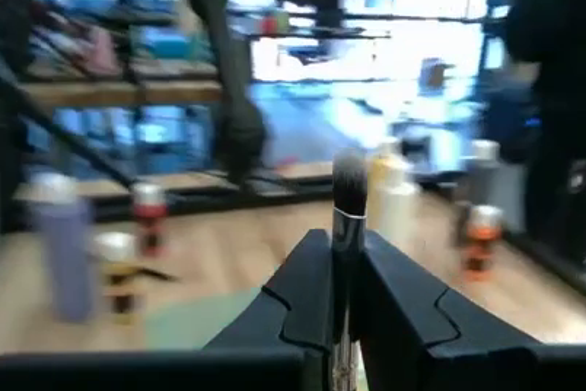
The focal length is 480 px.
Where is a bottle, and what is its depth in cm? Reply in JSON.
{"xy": [61, 215], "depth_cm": 47.9}
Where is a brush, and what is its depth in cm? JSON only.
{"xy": [349, 247], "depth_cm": 9.5}
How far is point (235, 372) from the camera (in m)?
0.034
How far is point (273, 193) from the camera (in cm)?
83.0
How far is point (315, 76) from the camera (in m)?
4.962
